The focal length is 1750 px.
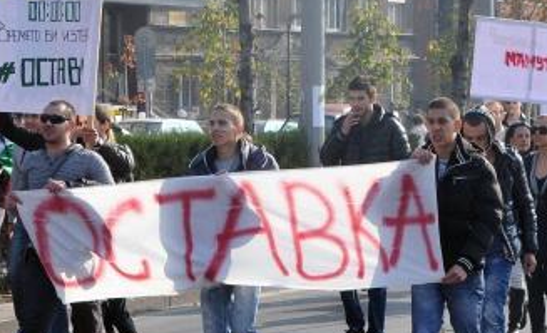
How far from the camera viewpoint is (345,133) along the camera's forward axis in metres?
12.9

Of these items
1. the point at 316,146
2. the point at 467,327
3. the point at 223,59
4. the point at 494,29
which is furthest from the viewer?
the point at 223,59

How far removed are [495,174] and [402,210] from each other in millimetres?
624

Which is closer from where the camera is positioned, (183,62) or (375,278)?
(375,278)

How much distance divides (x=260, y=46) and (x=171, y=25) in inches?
185

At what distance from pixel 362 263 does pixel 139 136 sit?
1053cm

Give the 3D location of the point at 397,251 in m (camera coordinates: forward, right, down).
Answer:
(9.67, 0.68, 0.47)

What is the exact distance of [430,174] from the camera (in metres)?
9.41

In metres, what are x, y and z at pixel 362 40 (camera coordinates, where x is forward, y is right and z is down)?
(51.52, 2.61, -3.70)

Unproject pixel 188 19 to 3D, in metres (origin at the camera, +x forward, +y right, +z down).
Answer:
(49.78, -2.43, -4.19)

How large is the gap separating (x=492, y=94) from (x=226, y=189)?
681cm

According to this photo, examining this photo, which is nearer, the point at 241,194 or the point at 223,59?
the point at 241,194

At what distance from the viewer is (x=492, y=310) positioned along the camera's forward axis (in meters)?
10.3

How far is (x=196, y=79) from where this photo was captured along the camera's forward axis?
1930 inches

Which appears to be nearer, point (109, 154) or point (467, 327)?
point (467, 327)

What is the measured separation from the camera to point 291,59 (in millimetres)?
54295

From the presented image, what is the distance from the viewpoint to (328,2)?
194 ft

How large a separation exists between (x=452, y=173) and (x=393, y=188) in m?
0.52

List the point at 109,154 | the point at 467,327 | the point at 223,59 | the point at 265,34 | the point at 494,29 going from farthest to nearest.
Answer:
the point at 265,34 > the point at 223,59 > the point at 494,29 > the point at 109,154 > the point at 467,327

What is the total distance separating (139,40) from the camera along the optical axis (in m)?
31.2

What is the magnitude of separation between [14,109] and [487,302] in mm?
3474

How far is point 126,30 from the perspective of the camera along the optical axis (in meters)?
46.1

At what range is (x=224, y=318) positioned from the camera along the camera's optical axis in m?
9.67
